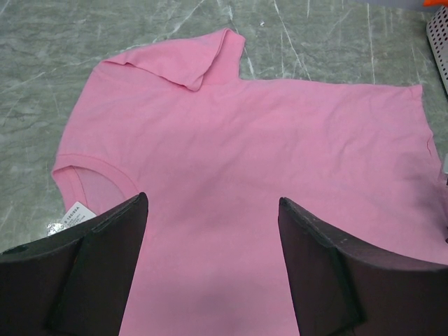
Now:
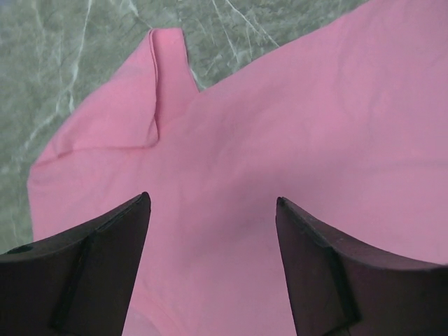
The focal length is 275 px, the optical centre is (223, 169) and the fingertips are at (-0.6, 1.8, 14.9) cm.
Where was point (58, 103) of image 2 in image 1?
[156, 39]
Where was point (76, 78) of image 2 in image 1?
[175, 31]
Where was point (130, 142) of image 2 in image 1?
[179, 81]
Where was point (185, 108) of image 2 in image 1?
[226, 81]
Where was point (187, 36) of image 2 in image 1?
[257, 46]
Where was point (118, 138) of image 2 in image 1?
[172, 74]
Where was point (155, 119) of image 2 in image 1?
[203, 76]
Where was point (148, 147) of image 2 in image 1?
[189, 90]
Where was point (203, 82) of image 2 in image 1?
[256, 76]
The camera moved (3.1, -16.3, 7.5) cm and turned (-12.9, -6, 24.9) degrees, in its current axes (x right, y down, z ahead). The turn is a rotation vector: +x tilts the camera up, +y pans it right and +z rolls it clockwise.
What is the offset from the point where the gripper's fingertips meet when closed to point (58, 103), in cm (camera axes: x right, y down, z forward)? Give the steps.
Match in image 1: (156, 39)
Lens distortion: small
With the camera's turn undone = (156, 39) rotated by (12.9, 6, -24.9) degrees = (112, 2)
Shift in y = 2 - 103 = -101 px
Pixels from centre = 2 - 169 = -167 px
Depth = (focal length × move down - pixels from centre × move ahead) / shift = (275 × (-16.3) - (-167) × 7.5) / (-101) = (-4482.5 - (-1252.5)) / (-101) = -3230 / (-101) = 32.0 cm
Right of the camera ≈ -19.4 cm
Down from the camera ≈ -7.8 cm
Offset = (right, down, depth) - fingertips = (-19.4, -7.8, 32.0) - (-0.6, 1.8, 14.9) = (-18.8, -9.6, 17.1) cm
Would the fingertips close on that exact spot? no
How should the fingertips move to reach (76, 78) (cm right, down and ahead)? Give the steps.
Match in image 1: (175, 31)
Lens distortion: small
With the camera's turn undone = (175, 31) rotated by (12.9, 6, -24.9) degrees = (125, -18)
Shift in y = -18 - 78 = -96 px
Pixels from centre = -18 - 169 = -187 px
Depth = (focal length × move down - pixels from centre × move ahead) / shift = (275 × (-16.3) - (-187) × 7.5) / (-96) = (-4482.5 - (-1402.5)) / (-96) = -3080 / (-96) = 32.1 cm
Right of the camera ≈ -17.3 cm
Down from the camera ≈ -10.8 cm
Offset = (right, down, depth) - fingertips = (-17.3, -10.8, 32.1) - (-0.6, 1.8, 14.9) = (-16.7, -12.6, 17.2) cm
Would the fingertips close on that exact spot? no
